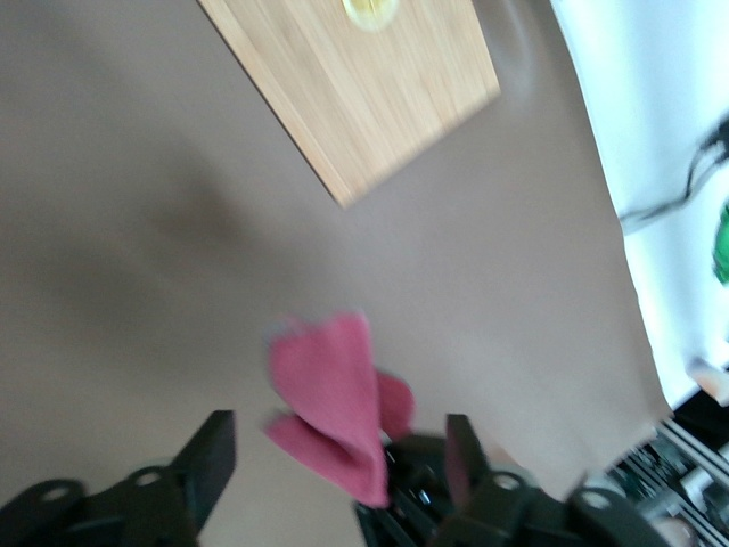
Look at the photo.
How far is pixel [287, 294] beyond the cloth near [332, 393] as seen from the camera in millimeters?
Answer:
347mm
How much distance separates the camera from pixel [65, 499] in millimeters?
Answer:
100mm
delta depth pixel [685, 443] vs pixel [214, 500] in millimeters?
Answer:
915mm
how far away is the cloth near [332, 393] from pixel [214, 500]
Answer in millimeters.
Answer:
78mm
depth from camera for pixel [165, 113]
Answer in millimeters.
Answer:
417mm
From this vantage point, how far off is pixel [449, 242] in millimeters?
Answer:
609mm
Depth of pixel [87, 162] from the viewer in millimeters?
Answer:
411mm
